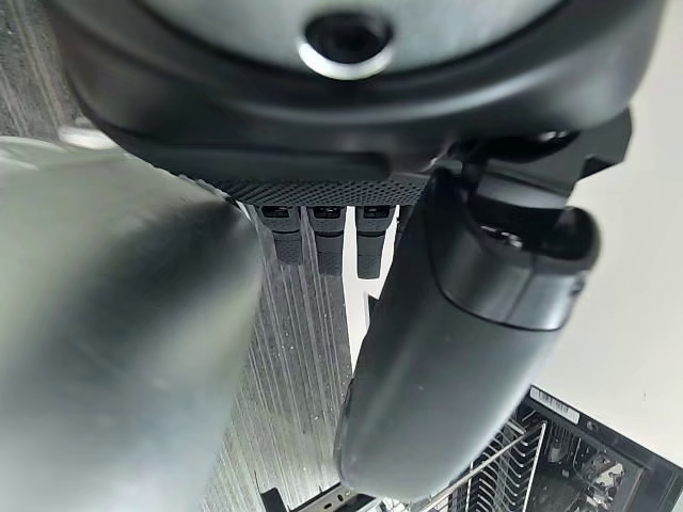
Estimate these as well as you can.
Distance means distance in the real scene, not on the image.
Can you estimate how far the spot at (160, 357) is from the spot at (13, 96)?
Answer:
approx. 0.598 m
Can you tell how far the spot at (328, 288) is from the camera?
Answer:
approx. 0.799 m
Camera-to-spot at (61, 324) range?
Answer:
approx. 0.061 m
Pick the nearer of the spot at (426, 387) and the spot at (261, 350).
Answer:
the spot at (426, 387)
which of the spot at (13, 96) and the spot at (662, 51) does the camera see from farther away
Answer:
the spot at (13, 96)
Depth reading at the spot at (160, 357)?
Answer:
approx. 0.081 m
